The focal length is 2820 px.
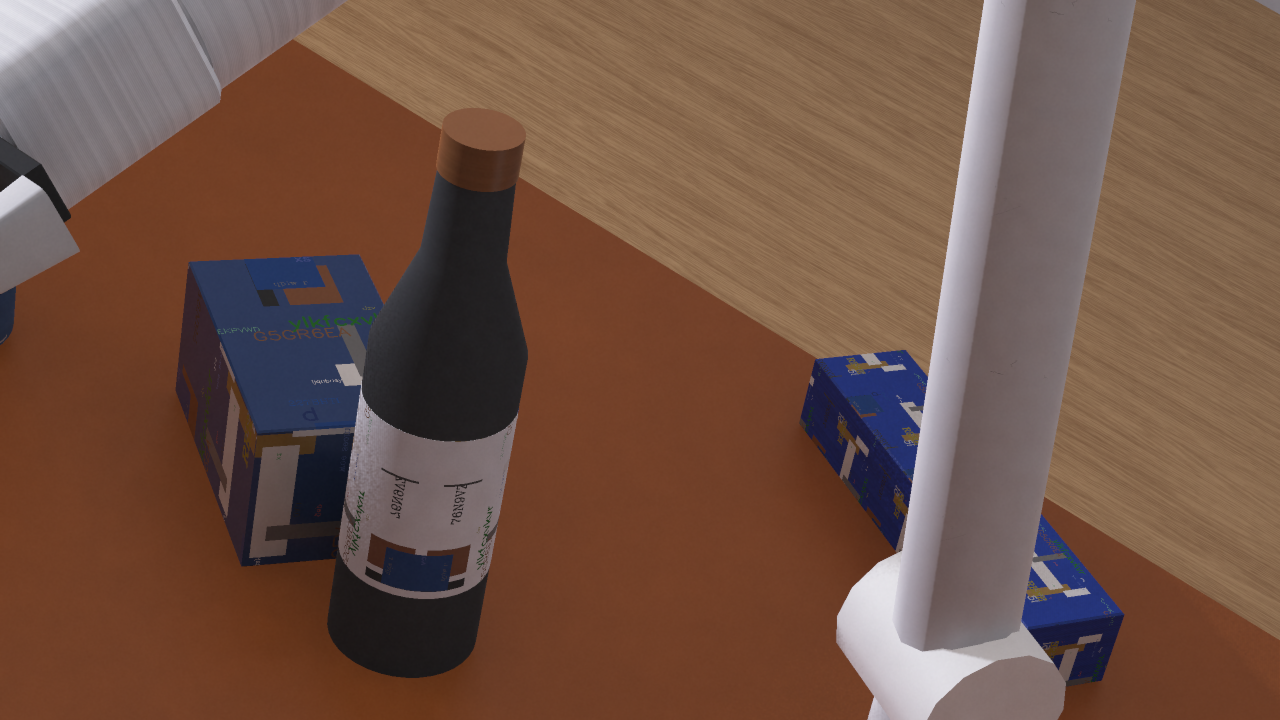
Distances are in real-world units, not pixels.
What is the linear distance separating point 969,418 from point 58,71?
0.33m

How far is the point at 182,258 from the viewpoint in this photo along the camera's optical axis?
4.346 ft

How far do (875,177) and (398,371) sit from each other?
2150 mm

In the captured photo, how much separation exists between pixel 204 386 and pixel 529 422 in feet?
0.51

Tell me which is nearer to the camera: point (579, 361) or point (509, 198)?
point (509, 198)

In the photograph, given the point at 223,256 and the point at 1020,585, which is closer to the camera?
the point at 1020,585

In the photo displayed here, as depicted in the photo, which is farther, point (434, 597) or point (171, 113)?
point (434, 597)

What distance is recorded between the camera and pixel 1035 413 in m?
0.90

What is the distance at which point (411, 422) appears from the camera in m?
1.04

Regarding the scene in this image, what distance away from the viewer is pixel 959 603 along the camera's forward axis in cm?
94.6

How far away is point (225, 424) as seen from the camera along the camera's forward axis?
1.15 metres

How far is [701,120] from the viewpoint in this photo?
3182 millimetres

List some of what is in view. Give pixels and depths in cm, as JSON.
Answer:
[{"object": "bottle", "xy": [436, 420], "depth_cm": 103.6}]

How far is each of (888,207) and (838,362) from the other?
1830 millimetres

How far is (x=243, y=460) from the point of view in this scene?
1.13m

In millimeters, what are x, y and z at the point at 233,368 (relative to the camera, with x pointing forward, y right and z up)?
(1139, -164, -3)

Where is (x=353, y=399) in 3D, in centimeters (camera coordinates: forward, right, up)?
(113.5, -11.5, -1.6)

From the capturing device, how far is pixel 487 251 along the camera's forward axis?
1.02 meters
